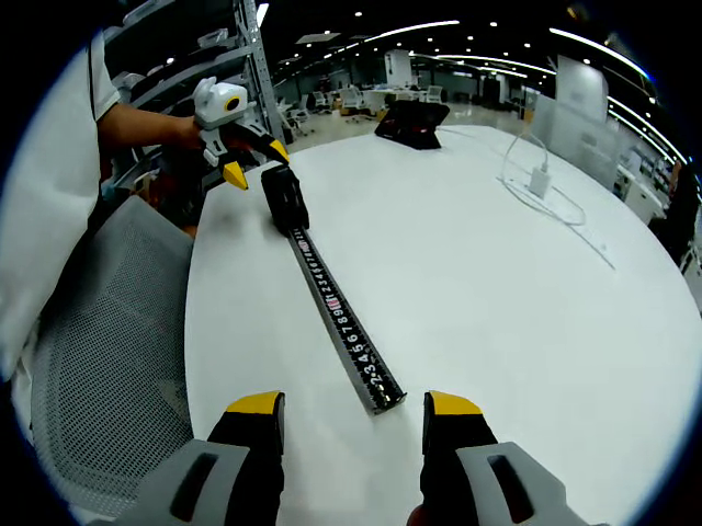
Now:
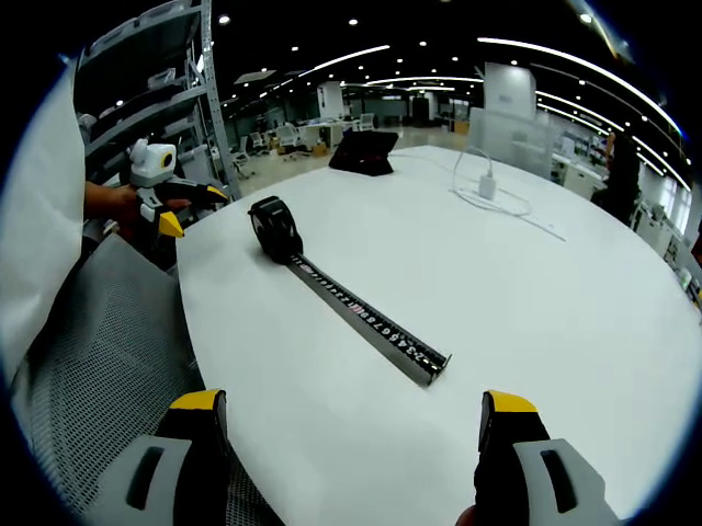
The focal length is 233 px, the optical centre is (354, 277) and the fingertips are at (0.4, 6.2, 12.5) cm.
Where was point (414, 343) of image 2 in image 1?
[376, 361]
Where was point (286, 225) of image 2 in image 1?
[289, 197]
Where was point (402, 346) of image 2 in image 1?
[361, 361]
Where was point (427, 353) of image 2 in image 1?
[385, 379]
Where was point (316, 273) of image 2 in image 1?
[311, 252]
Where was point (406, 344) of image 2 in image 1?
[367, 360]
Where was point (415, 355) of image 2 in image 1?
[371, 376]
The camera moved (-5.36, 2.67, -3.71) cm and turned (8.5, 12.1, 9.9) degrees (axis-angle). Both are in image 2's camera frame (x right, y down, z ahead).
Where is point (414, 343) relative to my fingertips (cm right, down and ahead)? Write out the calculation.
Same point in image 1: (376, 361)
Lens distortion: small
Corrected for the turn = (376, 361) rotated by (-8.5, -12.1, -9.9) degrees = (345, 401)
Parallax in x = 345 − 414 = -69 px
Pixels from centre = 345 − 354 = -9 px
Depth = (focal length × move right − pixels from centre × move ahead) / parallax = (233 × (-5.36) − (-9) × (-3.71)) / (-69) = (-1248.88 − 33.39) / (-69) = -1282.27 / (-69) = 18.6 cm
Right of the camera ≈ 5.0 cm
Down from the camera ≈ 5.6 cm
From the fingertips = (right, down, depth) − fingertips = (5.0, 5.6, 18.6) − (0.4, 6.2, 12.5) = (4.6, -0.6, 6.1) cm
Between the fingers? no
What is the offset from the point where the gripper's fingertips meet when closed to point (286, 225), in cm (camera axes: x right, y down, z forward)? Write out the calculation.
Same point in image 1: (289, 197)
Lens distortion: small
Corrected for the turn = (289, 197) rotated by (-8.5, -12.1, -9.9) degrees = (225, 246)
Parallax in x = 225 − 286 = -61 px
Pixels from centre = 225 − 354 = -129 px
Depth = (focal length × move right − pixels from centre × move ahead) / parallax = (233 × (-5.36) − (-129) × (-3.71)) / (-61) = (-1248.88 − 478.59) / (-61) = -1727.47 / (-61) = 28.3 cm
Right of the camera ≈ -8.7 cm
Down from the camera ≈ -6.7 cm
From the fingertips = (right, down, depth) − fingertips = (-8.7, -6.7, 28.3) − (0.4, 6.2, 12.5) = (-9.1, -12.9, 15.8) cm
Between the fingers? no
